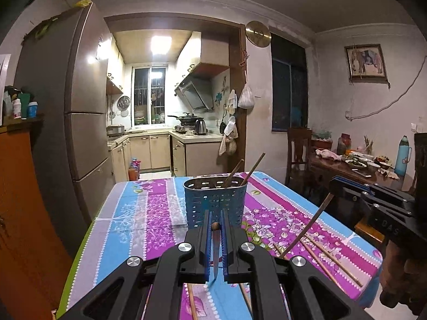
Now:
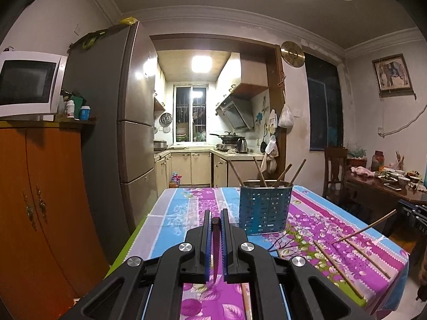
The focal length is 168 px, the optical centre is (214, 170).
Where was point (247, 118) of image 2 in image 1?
[206, 99]
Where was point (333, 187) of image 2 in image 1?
[296, 168]
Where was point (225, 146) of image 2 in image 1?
[183, 127]
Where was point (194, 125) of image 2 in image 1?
[153, 107]
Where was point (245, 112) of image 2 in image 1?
[204, 93]
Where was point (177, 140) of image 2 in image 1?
[136, 123]
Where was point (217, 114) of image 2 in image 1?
[176, 95]
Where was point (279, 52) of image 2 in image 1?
[243, 31]
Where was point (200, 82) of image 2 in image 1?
[159, 63]
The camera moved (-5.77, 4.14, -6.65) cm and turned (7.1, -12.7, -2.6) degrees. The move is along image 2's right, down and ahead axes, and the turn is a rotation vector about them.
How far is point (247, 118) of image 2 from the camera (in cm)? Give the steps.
Match in image 1: (206, 99)
Lens distortion: too large to triangulate
Estimated depth ~ 249.6 cm
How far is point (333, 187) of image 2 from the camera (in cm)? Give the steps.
Match in image 1: (296, 168)
Lens distortion: too large to triangulate
Estimated depth ~ 181.7 cm
